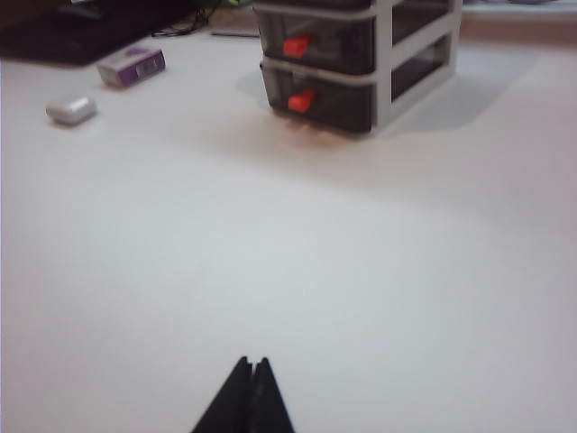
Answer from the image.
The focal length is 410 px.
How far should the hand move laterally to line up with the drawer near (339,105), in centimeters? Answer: right: 4.3 centimeters
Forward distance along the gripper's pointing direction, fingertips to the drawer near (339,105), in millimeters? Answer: about 299 millimeters
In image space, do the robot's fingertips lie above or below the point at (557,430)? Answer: above
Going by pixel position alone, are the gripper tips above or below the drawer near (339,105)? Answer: below
